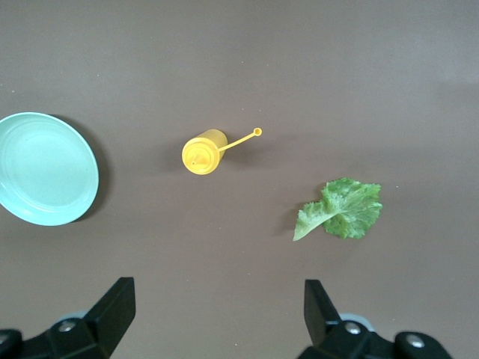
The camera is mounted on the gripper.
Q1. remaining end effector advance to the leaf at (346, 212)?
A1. The leaf at (346, 212): 33.4 centimetres.

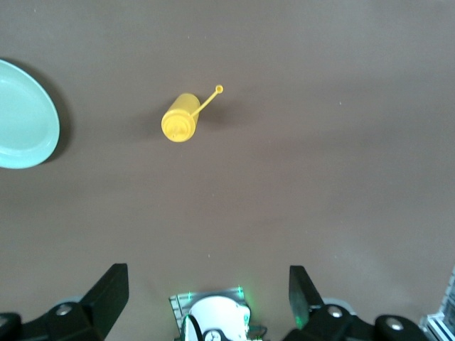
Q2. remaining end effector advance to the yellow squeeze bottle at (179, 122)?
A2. The yellow squeeze bottle at (179, 122): 22.4 centimetres.

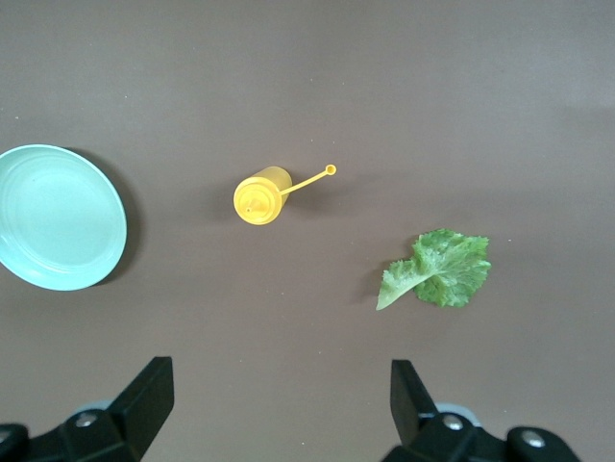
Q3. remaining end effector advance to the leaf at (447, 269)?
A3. The leaf at (447, 269): 33.5 centimetres.

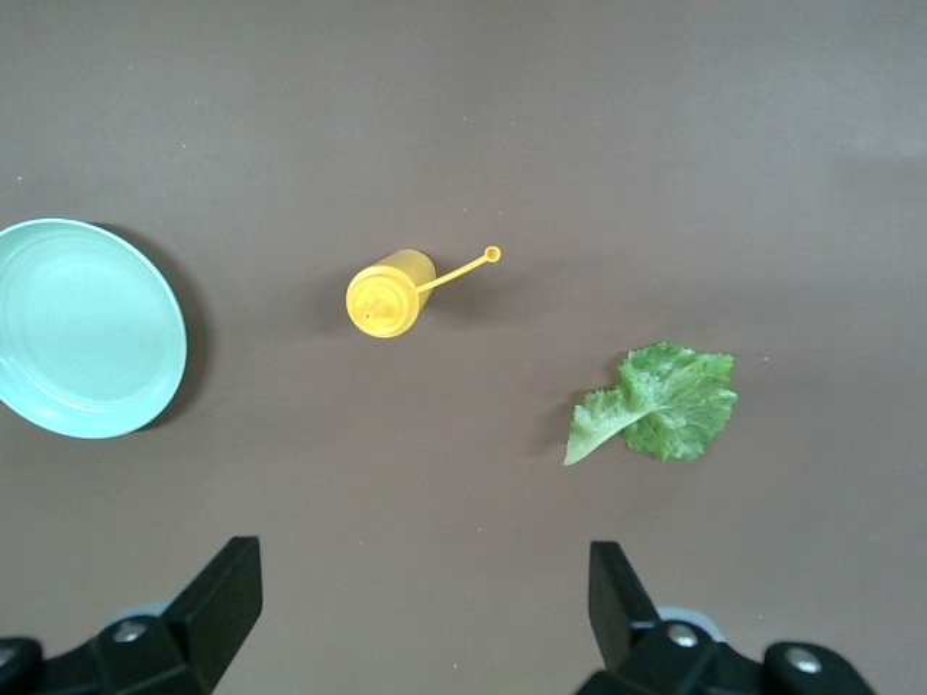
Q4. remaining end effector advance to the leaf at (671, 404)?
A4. The leaf at (671, 404): 33.3 centimetres.

